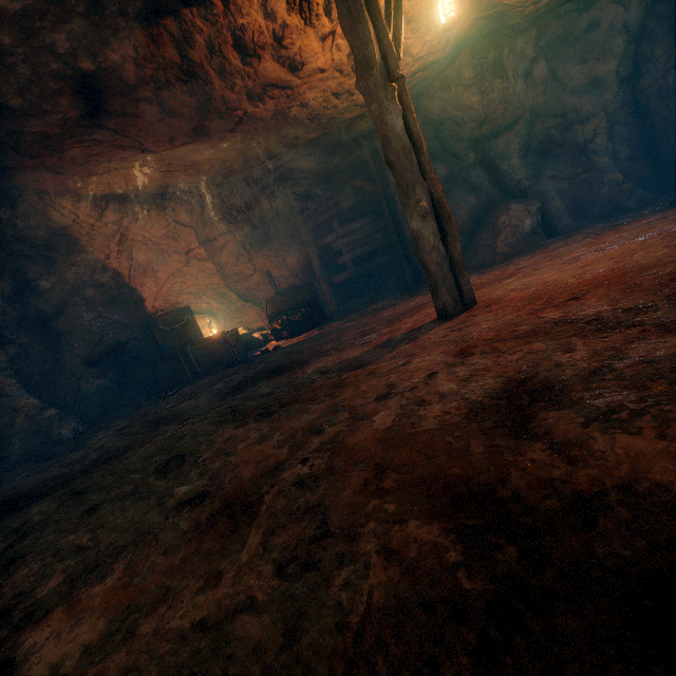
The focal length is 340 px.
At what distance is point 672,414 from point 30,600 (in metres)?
2.77

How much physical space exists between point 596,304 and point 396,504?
2509 mm

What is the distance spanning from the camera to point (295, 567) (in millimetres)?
1166

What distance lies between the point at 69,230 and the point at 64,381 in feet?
12.2

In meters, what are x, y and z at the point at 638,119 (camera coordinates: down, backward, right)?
(-6.39, -9.90, 8.80)

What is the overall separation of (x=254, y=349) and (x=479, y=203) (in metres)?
7.99

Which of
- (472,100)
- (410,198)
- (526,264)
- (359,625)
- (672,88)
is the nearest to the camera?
(359,625)

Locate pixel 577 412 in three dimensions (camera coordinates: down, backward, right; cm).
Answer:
(31, -142, 101)

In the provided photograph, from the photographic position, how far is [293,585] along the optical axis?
1.09m

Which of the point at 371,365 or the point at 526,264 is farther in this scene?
the point at 526,264

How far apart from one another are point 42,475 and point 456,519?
5044 millimetres

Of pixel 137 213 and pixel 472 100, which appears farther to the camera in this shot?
pixel 137 213

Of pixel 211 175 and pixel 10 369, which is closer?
pixel 10 369

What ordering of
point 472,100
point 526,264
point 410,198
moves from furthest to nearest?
point 472,100
point 526,264
point 410,198

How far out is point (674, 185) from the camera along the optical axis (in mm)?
9500

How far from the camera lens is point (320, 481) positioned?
1.59 meters

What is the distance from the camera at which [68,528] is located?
6.70ft

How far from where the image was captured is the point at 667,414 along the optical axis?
1.18m

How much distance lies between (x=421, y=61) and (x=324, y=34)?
245 centimetres

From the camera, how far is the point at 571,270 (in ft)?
13.2

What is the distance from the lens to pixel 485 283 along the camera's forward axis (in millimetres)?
5770

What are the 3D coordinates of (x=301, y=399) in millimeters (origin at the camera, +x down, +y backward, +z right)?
(516, -2824, -304)

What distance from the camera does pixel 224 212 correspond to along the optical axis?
450 inches
